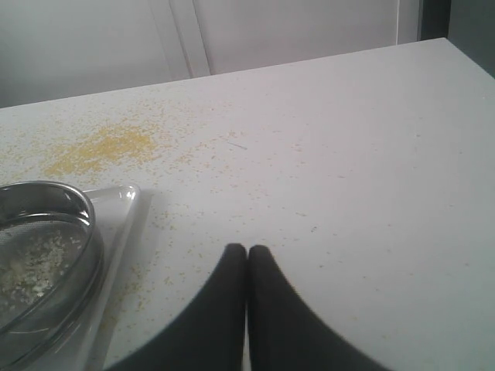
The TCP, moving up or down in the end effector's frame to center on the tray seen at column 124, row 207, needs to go 0.117m down.
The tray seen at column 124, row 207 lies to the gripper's left.
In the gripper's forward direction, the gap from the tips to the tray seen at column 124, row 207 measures 0.289m.
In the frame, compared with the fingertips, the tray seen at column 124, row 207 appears higher.
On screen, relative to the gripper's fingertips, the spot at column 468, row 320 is lower.
